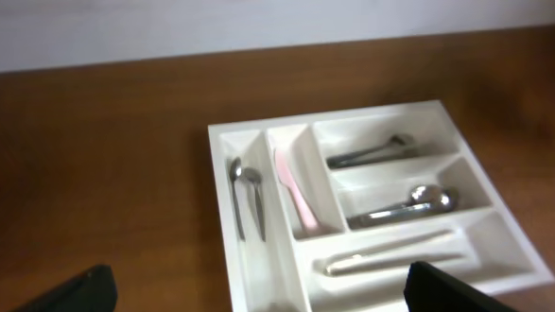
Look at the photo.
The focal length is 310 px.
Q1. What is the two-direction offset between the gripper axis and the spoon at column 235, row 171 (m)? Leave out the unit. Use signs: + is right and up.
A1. (-0.045, -0.151)

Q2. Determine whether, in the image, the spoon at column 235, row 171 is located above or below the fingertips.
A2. above

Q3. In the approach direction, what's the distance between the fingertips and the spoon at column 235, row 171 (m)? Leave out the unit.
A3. 0.383

